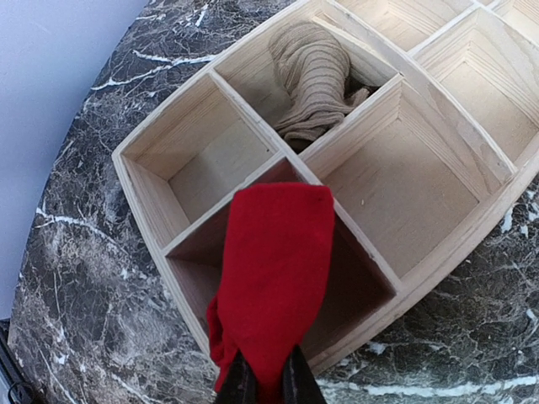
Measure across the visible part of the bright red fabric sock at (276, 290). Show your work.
Real span: about 3.3 cm
Edges: (221, 278), (322, 301)
Span in pixels = sqrt((322 - 221)^2 + (301 - 278)^2) = 104 px
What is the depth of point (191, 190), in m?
0.194
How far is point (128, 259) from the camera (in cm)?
20.1
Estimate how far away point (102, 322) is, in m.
0.195
